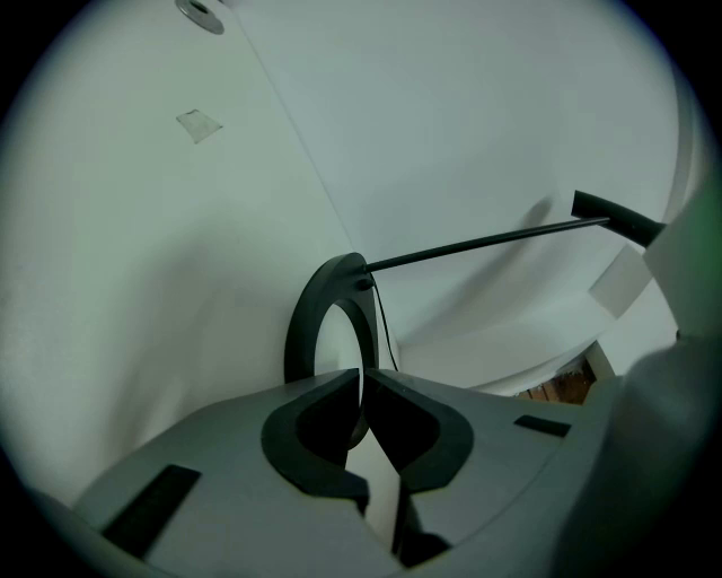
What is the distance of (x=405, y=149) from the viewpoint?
0.561 feet

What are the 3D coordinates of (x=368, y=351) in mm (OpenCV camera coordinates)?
(10, 77, 194)

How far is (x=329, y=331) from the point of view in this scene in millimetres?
142

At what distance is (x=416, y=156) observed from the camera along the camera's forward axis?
0.175 metres

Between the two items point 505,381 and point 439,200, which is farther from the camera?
point 505,381

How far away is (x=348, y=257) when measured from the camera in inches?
6.73

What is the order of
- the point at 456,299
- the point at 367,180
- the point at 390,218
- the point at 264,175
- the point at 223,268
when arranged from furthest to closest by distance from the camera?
1. the point at 456,299
2. the point at 390,218
3. the point at 367,180
4. the point at 264,175
5. the point at 223,268

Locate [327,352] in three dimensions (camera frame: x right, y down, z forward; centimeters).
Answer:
(-2.6, 5.4, 13.2)

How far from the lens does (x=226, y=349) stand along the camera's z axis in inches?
2.37

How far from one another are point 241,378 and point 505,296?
457mm

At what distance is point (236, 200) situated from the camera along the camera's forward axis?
77 millimetres

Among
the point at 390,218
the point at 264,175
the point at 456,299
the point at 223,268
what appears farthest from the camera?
the point at 456,299

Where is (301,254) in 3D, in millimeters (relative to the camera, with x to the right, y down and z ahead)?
(-47, -26, 131)

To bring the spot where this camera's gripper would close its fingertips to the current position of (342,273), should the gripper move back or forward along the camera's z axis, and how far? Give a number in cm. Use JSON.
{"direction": "forward", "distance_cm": 4.3}

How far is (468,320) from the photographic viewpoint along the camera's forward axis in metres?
0.368

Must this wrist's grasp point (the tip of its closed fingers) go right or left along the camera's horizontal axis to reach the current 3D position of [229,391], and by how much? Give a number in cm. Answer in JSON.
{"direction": "left", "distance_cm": 6.4}

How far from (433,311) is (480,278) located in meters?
0.118

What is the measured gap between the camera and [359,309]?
0.179 meters

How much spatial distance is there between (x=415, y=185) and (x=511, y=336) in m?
0.435

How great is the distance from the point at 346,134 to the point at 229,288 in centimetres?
21.0

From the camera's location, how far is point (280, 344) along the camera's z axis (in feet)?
0.298

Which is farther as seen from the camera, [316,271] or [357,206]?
[357,206]

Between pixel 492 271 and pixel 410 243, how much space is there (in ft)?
0.585

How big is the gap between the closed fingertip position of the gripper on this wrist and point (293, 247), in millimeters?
102

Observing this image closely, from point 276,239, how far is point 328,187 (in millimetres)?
145

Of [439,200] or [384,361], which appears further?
[384,361]

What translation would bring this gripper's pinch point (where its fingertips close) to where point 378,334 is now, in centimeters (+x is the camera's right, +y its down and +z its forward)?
(2.3, 2.7, 16.8)
